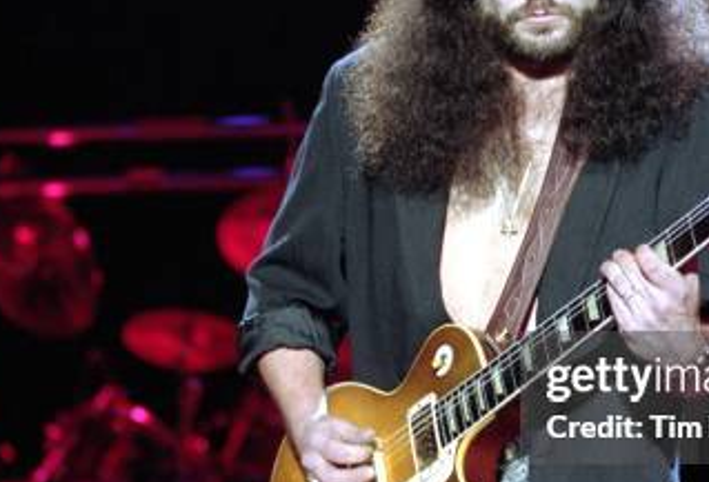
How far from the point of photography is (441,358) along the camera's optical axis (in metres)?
5.12

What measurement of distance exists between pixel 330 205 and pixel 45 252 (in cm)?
740

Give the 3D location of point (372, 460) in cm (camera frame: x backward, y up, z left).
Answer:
(-530, -38, -3)

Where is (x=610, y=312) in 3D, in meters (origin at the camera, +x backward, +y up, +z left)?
(-4.70, -0.11, -0.39)

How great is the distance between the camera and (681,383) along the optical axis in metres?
4.52

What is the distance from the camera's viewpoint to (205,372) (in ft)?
46.8

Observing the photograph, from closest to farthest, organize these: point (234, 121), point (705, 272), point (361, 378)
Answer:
point (705, 272)
point (361, 378)
point (234, 121)

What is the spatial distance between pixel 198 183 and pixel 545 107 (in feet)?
24.3

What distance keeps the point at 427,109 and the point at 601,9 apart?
0.39 meters

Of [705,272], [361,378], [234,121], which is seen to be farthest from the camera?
[234,121]

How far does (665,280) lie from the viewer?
4420 millimetres

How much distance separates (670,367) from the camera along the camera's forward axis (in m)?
4.49

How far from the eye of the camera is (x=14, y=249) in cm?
1315

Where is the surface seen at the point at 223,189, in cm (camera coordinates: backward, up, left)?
(-1447, 24, 61)

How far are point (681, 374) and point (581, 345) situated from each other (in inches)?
14.0

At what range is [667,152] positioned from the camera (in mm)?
5036

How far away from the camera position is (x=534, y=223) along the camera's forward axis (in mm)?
5184

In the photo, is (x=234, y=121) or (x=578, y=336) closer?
(x=578, y=336)

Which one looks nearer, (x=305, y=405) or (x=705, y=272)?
(x=705, y=272)

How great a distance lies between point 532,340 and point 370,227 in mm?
823

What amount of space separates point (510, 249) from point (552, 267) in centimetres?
31

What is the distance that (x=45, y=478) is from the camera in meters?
12.8

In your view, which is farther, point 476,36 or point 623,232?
point 476,36
